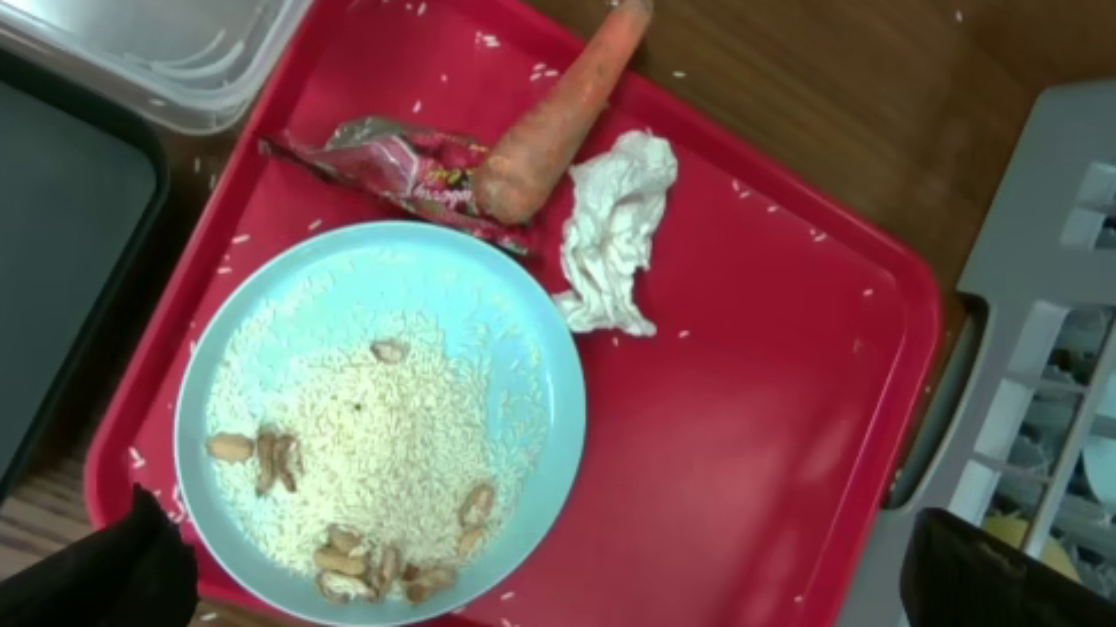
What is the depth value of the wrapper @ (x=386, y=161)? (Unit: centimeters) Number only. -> 34.1
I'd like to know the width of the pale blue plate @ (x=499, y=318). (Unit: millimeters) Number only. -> 183
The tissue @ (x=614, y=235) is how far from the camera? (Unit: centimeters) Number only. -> 36.1
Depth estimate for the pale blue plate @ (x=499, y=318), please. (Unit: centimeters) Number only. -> 36.1
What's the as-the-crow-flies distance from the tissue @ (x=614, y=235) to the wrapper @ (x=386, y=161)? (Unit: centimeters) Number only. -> 11.2
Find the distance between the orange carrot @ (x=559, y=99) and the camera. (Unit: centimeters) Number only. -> 34.4
